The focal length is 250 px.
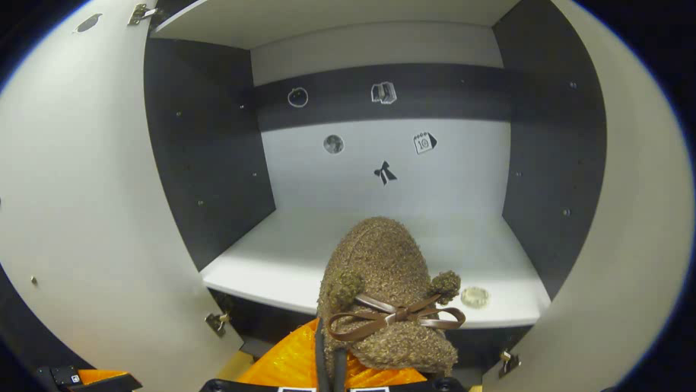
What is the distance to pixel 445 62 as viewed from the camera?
34.9cm

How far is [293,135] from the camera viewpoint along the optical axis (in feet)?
1.55

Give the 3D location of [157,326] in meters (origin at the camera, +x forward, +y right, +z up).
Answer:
(0.207, -0.259, -0.197)

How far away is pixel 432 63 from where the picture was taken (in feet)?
1.17

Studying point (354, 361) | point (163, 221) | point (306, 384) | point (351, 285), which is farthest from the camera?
point (163, 221)

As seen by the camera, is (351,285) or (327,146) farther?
(327,146)

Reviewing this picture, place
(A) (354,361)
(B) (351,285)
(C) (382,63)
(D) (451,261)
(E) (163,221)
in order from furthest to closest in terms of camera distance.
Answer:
(C) (382,63)
(D) (451,261)
(E) (163,221)
(B) (351,285)
(A) (354,361)

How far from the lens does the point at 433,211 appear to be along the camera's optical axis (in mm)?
460

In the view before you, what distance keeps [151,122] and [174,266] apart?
231 millimetres

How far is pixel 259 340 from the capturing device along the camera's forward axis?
36.6 cm

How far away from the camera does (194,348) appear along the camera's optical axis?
254 mm

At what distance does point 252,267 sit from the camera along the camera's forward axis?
32.9 centimetres

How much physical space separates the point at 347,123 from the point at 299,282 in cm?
32.5

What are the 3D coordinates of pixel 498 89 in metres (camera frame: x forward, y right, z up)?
(0.337, 0.273, 0.224)

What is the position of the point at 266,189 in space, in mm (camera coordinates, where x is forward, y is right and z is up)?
(513, -179, 19)

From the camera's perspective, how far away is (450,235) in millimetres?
379

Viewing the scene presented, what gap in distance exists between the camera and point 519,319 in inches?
7.34

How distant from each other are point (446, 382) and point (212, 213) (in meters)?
0.40

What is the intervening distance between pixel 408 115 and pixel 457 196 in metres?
0.20

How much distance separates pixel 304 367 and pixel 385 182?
413 millimetres

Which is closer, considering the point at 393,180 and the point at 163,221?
the point at 163,221

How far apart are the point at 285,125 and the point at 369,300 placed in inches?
17.40

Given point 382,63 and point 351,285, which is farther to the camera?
point 382,63
